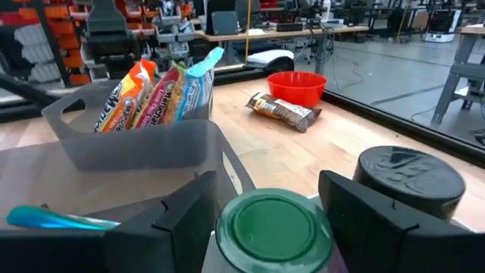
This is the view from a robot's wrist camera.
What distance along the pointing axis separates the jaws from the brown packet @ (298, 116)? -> 12.0 in.
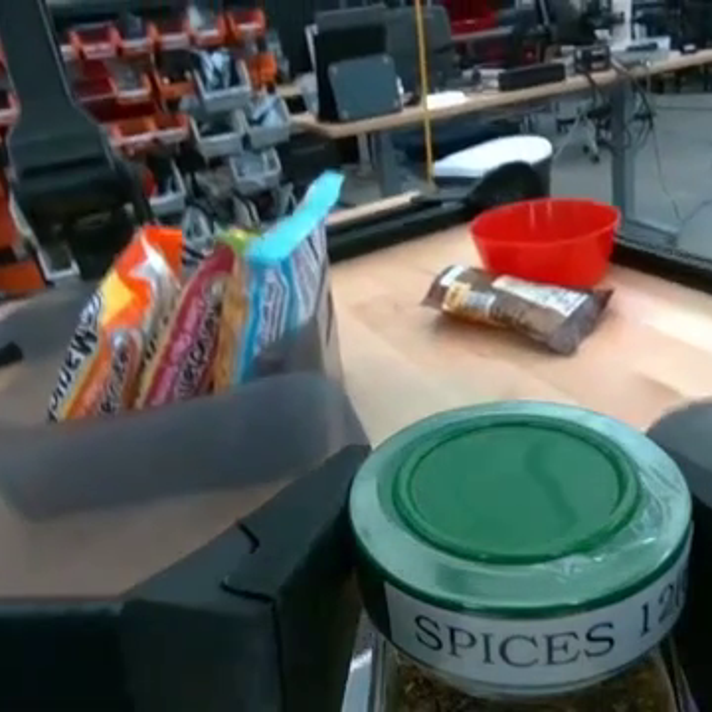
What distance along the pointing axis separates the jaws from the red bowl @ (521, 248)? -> 14.5 in.
